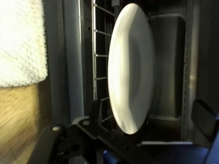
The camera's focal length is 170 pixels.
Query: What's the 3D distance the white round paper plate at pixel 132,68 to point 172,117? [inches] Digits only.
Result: 8.2
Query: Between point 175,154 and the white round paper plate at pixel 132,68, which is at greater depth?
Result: white round paper plate at pixel 132,68
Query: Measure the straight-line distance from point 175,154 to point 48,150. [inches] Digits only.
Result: 2.6
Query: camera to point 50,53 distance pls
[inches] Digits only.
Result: 7.6
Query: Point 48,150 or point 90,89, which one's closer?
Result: point 48,150
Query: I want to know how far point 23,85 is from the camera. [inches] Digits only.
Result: 7.7
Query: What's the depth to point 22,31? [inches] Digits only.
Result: 6.6
